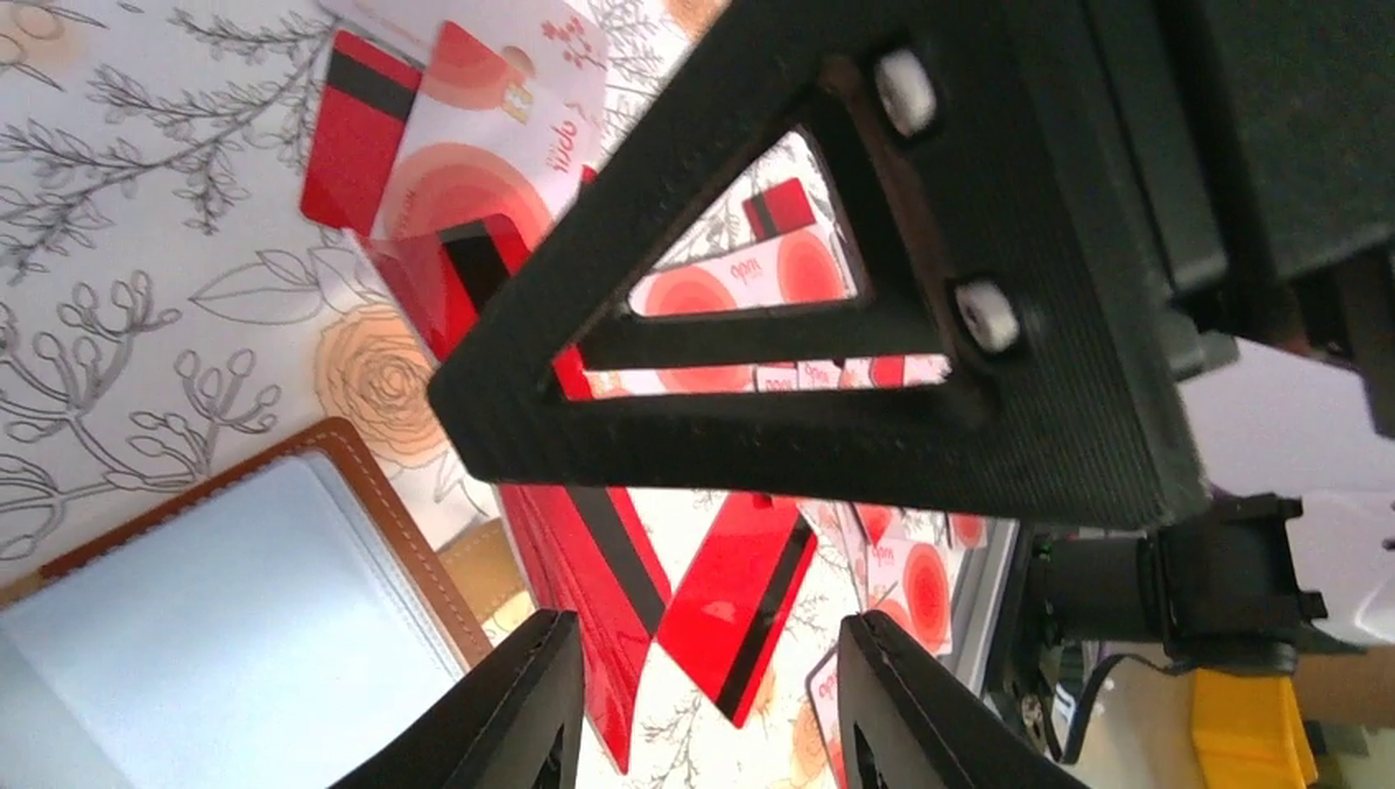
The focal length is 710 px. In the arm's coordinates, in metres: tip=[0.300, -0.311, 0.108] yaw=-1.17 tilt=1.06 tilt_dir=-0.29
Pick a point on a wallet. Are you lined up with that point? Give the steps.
Wallet: at (239, 640)
Spot straight below the gripper: (388, 636)
Error right in the image ≈ -0.030 m
Error up in the image ≈ 0.000 m
Image right, in the arm's axes = (cos(yaw), sin(yaw)) = (cos(-1.17), sin(-1.17)) = (0.390, -0.921)
Image up, in the arm's axes = (-sin(yaw), cos(yaw)) = (0.921, 0.390)
Move = error right · image right + error up · image up = -0.030 · (0.390, -0.921) + 0.000 · (0.921, 0.390) = (-0.012, 0.028) m
Goal = tip + move = (0.300, -0.311) + (-0.012, 0.028) = (0.288, -0.283) m
Distance to move = √((-0.012)² + 0.028²) = 0.030 m
Lined up (within 0.02 m)? 0.030 ≥ 0.02, so no
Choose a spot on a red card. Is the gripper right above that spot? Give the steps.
Red card: at (370, 81)
Spot straight below the gripper: (388, 636)
Error right in the image ≈ -0.023 m
Error up in the image ≈ 0.135 m
Image right, in the arm's axes = (cos(yaw), sin(yaw)) = (cos(-1.17), sin(-1.17)) = (0.390, -0.921)
Image up, in the arm's axes = (-sin(yaw), cos(yaw)) = (0.921, 0.390)
Move = error right · image right + error up · image up = -0.023 · (0.390, -0.921) + 0.135 · (0.921, 0.390) = (0.115, 0.074) m
Goal = tip + move = (0.300, -0.311) + (0.115, 0.074) = (0.415, -0.237) m
Distance to move = √(0.115² + 0.074²) = 0.137 m
Lined up (within 0.02 m)? 0.137 ≥ 0.02, so no
